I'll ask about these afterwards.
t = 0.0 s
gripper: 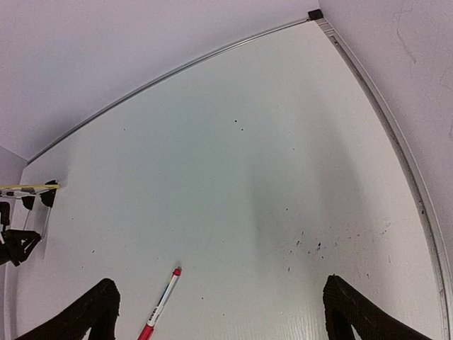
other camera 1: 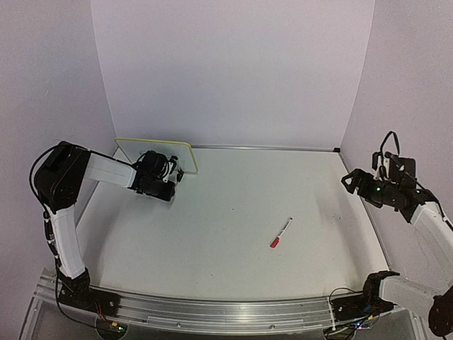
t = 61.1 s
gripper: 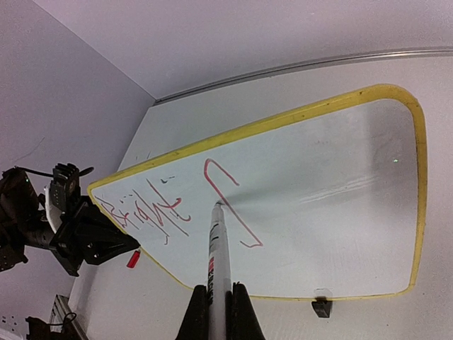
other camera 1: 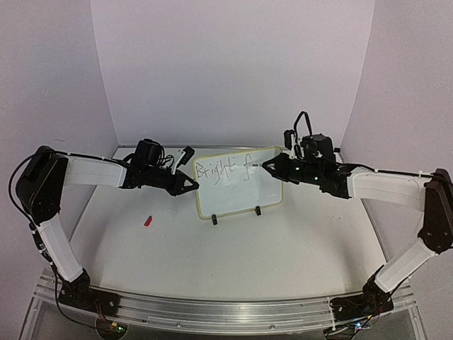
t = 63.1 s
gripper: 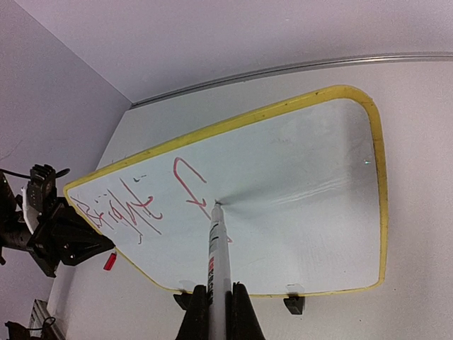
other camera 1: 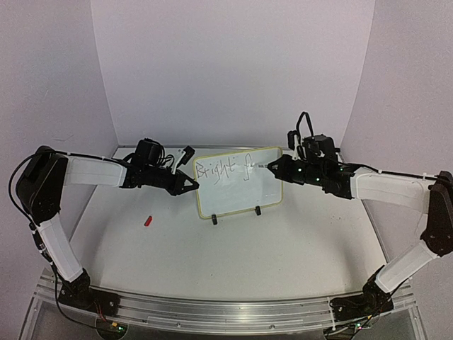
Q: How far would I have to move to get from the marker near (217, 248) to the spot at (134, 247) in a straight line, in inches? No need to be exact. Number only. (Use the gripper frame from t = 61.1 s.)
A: 8
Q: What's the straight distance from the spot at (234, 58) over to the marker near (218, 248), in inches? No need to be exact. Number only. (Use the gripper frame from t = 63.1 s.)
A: 19
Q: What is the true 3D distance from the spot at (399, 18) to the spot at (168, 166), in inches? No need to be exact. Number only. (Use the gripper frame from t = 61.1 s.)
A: 17
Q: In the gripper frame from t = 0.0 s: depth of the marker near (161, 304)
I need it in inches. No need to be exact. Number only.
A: 12
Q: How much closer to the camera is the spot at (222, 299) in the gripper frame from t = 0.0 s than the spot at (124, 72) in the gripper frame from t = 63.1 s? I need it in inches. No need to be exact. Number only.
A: 15
